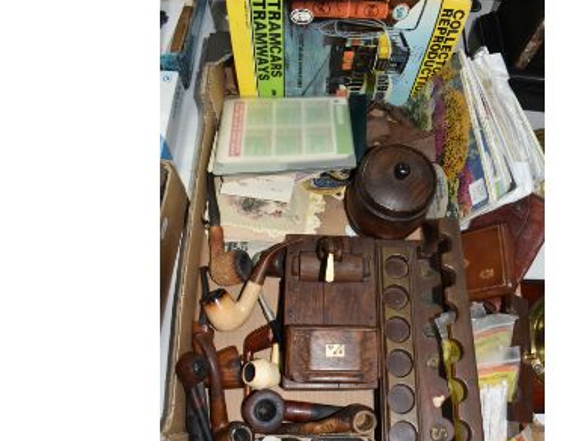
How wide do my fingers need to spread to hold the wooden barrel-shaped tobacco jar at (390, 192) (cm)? That'd be about 10 centimeters.
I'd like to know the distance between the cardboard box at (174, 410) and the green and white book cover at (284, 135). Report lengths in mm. Around 341 millimeters, point to point.
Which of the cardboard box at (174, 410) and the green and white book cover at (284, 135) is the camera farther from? The green and white book cover is further.
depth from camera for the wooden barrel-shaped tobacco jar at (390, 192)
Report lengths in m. Maybe 0.84 meters.
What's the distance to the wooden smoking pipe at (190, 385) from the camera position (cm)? 81 centimeters.
